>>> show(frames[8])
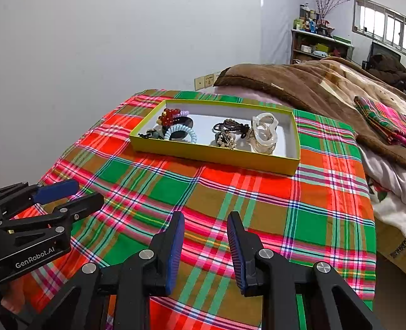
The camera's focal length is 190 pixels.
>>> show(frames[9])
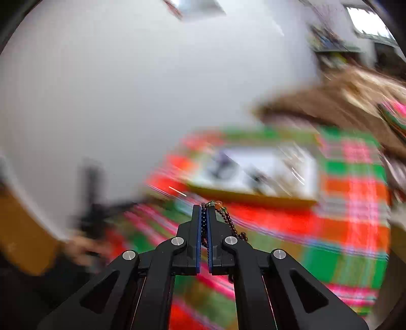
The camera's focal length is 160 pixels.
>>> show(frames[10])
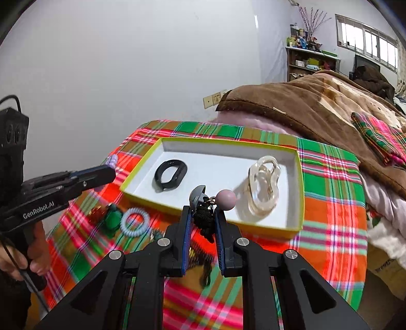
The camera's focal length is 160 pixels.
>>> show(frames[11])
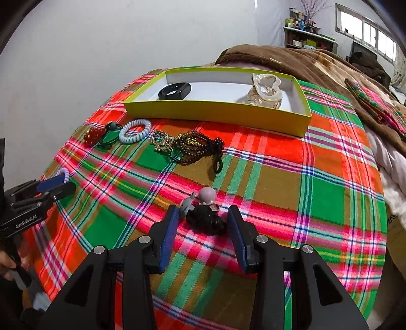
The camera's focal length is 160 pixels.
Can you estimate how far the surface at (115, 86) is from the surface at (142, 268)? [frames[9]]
about 100.3 cm
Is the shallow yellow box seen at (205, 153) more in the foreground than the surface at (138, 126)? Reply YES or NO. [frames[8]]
YES
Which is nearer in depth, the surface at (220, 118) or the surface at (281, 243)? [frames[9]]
the surface at (281, 243)
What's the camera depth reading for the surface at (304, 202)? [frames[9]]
about 19.3 cm
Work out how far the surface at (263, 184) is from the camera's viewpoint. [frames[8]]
about 25.8 cm
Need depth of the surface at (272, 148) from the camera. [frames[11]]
about 16.0 cm
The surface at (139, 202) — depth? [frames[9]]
about 29.0 cm
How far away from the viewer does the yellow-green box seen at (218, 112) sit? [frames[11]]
about 18.2 cm
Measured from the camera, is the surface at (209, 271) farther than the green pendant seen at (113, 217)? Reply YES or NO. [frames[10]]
NO
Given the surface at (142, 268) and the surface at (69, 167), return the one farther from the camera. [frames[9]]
the surface at (69, 167)
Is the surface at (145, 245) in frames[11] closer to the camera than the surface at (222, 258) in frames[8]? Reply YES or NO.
YES
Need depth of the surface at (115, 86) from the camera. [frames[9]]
about 73.8 cm
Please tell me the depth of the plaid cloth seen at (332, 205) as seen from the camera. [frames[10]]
about 18.4 cm
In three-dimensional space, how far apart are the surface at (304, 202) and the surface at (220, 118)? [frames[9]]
about 102.3 cm
